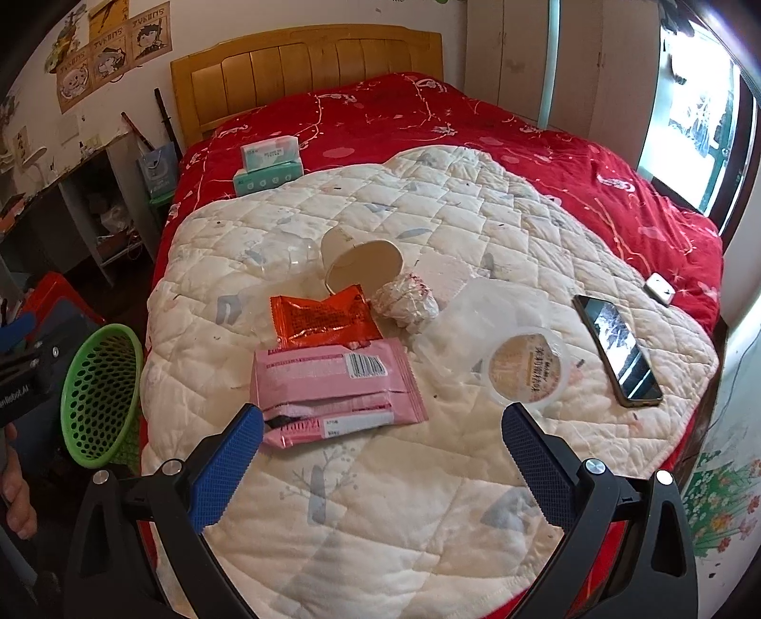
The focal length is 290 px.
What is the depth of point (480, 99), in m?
1.646
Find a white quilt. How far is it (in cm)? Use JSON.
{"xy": [405, 521], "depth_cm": 16.1}
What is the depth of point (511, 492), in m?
0.175
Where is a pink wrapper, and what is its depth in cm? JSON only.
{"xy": [323, 392], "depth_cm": 20.2}
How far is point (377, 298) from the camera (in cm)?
27.5
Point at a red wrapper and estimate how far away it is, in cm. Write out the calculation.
Pixel: (342, 319)
Opposite edges: (274, 326), (369, 312)
Span in pixels = √((369 - 274)² + (326 - 312)²) = 96 px
True span ≈ 8.5 cm
Distance = focal length · true span / span in pixels = 290 · 8.5 / 96 = 25.7 cm
